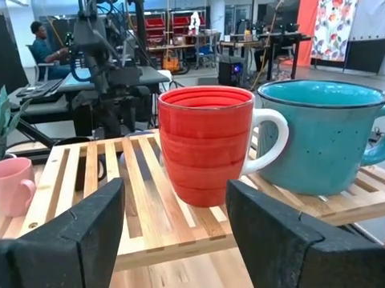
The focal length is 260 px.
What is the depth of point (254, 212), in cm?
8.1
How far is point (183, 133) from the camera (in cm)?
22.4
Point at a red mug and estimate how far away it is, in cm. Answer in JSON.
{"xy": [205, 144], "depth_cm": 22.1}
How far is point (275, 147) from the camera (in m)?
0.26
